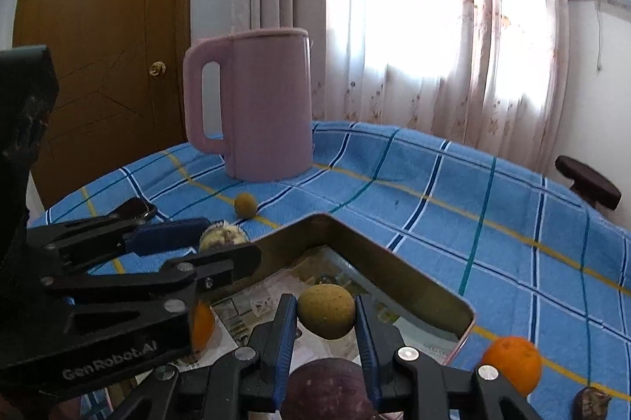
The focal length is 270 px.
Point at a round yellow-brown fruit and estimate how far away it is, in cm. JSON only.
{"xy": [327, 310], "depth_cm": 10.9}
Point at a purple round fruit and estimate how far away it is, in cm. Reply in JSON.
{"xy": [329, 403], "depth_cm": 9.9}
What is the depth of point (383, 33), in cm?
84.7
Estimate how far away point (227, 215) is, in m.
0.296
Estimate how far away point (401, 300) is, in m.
0.192
